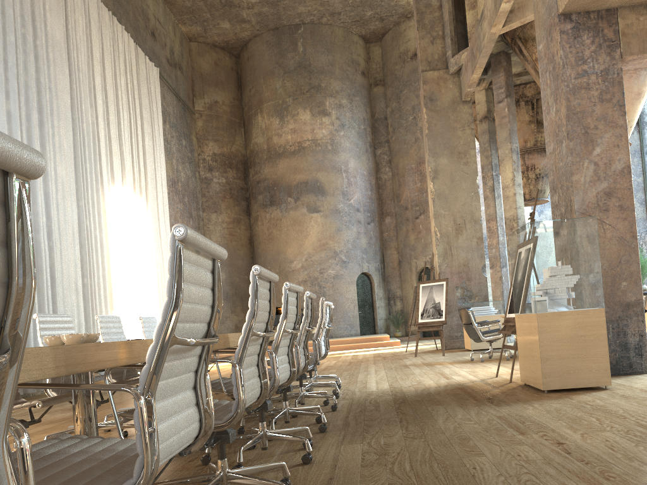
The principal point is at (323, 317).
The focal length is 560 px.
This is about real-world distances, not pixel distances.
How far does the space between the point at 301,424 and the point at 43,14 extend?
10.2 m

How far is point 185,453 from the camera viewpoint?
1.73m

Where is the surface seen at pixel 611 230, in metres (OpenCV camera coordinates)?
(3.02, -0.91, 5.81)

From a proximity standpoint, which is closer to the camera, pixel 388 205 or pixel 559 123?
pixel 559 123

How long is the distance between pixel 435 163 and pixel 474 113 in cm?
307

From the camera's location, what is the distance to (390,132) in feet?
69.3

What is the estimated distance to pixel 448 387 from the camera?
19.6ft

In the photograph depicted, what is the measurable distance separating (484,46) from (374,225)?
418 inches

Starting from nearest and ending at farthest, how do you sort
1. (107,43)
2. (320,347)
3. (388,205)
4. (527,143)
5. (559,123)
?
(320,347) < (559,123) < (107,43) < (527,143) < (388,205)

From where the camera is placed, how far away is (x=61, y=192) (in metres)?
10.5

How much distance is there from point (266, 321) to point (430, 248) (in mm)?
17764

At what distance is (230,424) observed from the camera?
2107 mm

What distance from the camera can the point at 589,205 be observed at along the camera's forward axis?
5834 millimetres

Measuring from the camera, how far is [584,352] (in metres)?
4.94

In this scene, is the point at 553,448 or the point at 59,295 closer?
the point at 553,448

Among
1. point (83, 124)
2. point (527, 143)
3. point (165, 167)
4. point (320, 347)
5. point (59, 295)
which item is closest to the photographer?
point (320, 347)

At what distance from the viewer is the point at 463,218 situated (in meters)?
12.8

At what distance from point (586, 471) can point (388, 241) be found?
62.9ft

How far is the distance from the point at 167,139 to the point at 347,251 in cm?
697

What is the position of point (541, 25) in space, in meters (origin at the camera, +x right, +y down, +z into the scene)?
(2.50, -3.36, 6.39)

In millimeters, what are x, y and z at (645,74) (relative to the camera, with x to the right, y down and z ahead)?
(5633, -4249, 9716)

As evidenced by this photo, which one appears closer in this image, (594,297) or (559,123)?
(559,123)

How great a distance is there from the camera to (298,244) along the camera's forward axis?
1969 cm
